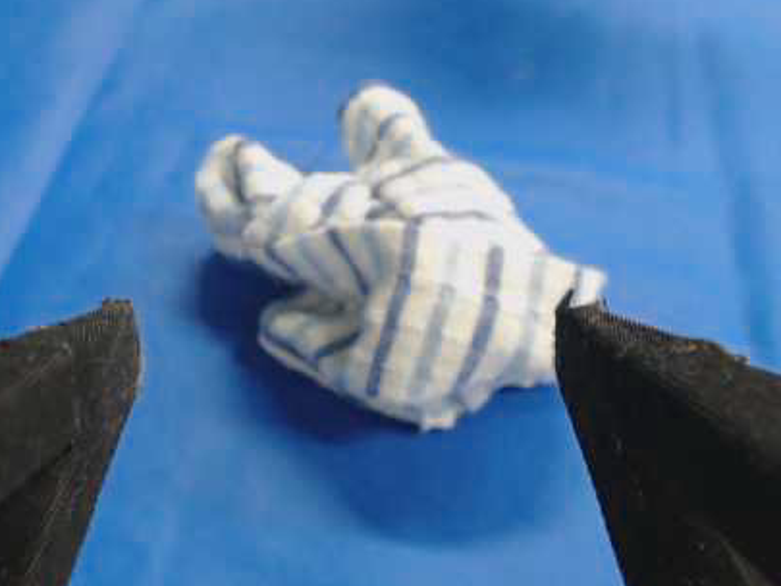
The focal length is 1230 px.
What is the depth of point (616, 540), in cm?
14.1
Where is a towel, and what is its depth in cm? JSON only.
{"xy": [398, 276], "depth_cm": 39.1}
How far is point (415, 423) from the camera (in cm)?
41.7
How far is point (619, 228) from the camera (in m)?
0.50
